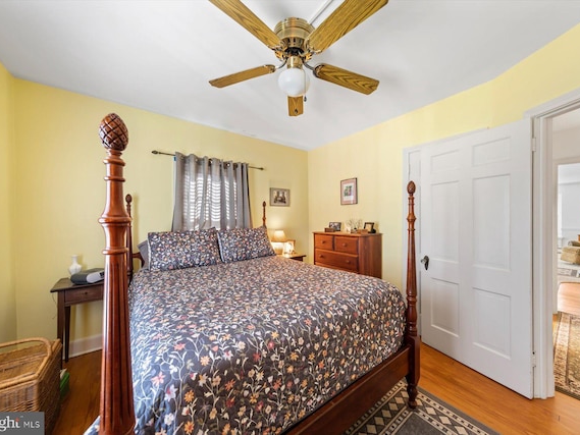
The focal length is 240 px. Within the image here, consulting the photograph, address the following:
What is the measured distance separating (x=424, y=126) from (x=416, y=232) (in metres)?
1.18

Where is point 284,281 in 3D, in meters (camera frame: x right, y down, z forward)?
(-0.03, 0.49, 1.80)

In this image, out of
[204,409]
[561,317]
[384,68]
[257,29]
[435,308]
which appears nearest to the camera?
[204,409]

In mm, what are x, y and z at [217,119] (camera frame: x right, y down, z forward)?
(-902, -1230, 3008)

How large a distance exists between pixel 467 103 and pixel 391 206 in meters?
1.27

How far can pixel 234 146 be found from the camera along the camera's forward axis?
342cm

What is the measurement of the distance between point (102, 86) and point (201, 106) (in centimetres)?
86

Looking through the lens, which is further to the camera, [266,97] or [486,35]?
[266,97]

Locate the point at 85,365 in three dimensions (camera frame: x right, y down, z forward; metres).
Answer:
(-1.87, 1.35, 2.24)

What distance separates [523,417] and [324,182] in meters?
3.30

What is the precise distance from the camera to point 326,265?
10.9 feet

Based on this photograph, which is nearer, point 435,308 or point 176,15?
point 176,15

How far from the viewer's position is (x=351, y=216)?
3.50 metres

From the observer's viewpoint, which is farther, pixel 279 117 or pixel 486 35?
pixel 279 117

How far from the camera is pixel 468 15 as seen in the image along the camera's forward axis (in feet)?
4.62

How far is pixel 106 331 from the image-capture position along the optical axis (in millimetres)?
653

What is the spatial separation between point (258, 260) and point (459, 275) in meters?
2.00

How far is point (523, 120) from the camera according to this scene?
1.68 m

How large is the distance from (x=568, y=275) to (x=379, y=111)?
224 inches

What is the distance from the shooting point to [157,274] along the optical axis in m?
2.16

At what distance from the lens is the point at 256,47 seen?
5.68ft

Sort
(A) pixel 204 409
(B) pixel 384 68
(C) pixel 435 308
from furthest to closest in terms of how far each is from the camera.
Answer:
1. (C) pixel 435 308
2. (B) pixel 384 68
3. (A) pixel 204 409

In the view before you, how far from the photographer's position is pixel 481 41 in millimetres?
1600
